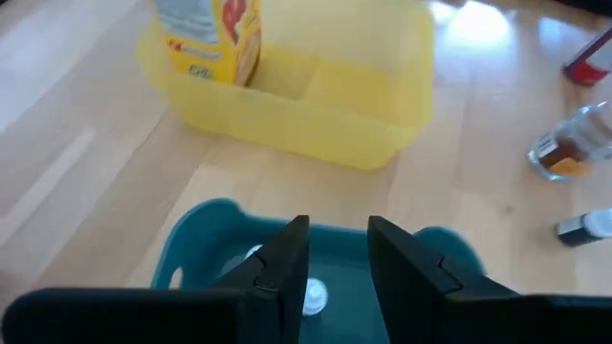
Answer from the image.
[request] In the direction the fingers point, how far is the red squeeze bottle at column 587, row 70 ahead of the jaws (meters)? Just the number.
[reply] 0.219
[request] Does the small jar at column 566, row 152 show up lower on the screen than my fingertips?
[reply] No.
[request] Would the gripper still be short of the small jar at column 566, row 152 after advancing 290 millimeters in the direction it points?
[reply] No.
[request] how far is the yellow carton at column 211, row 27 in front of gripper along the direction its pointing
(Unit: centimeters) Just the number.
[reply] 9.8
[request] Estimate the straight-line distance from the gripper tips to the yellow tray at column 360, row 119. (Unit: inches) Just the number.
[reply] 3.5
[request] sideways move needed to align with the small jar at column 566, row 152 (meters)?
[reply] right 0.185
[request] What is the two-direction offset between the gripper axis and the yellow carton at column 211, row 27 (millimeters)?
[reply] left 66, up 75
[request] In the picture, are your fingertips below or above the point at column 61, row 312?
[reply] Above.
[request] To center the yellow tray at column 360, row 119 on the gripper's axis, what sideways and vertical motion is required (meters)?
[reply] right 0.019, up 0.024
